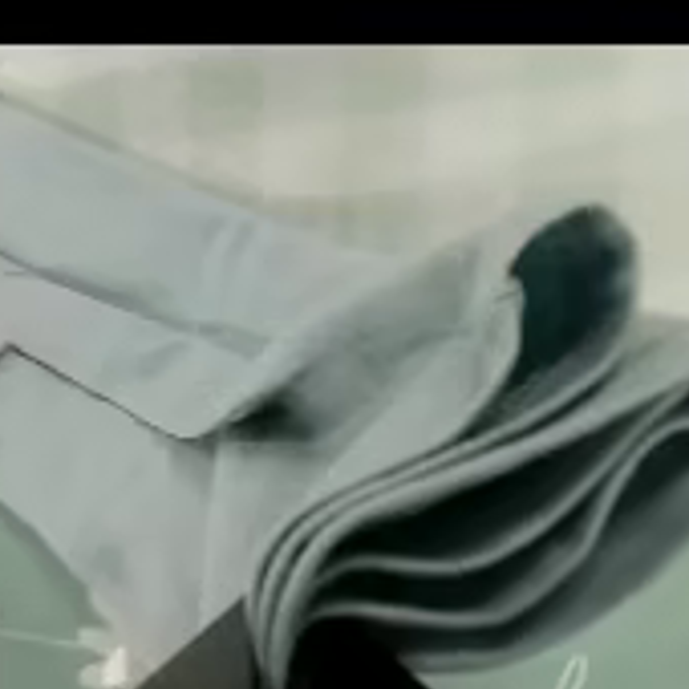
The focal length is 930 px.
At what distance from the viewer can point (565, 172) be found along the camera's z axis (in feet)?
1.23

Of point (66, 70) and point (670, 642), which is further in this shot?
point (66, 70)

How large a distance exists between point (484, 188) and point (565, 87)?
0.05 m

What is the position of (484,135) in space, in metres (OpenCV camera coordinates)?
(0.055, -0.083, 0.387)

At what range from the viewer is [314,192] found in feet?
1.36

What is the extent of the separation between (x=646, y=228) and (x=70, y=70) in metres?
0.29

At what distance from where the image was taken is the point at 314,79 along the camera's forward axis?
423mm

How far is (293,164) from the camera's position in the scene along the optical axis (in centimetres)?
42.2

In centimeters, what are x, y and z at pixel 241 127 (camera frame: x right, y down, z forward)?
(-4.8, -9.9, 43.5)

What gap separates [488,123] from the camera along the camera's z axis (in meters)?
0.39

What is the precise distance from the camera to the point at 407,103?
40.2 cm

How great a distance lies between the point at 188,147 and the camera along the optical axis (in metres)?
0.44

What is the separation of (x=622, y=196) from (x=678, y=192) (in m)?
0.02

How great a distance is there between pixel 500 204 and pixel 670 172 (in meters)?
0.06

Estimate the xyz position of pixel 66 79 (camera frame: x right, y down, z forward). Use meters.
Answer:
(-0.141, -0.135, 0.478)

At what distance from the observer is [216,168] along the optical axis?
0.44m

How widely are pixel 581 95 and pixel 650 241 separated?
6.3cm

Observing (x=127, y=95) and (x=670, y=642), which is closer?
(x=670, y=642)

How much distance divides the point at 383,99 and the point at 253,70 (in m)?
0.07

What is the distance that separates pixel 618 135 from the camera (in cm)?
36.6
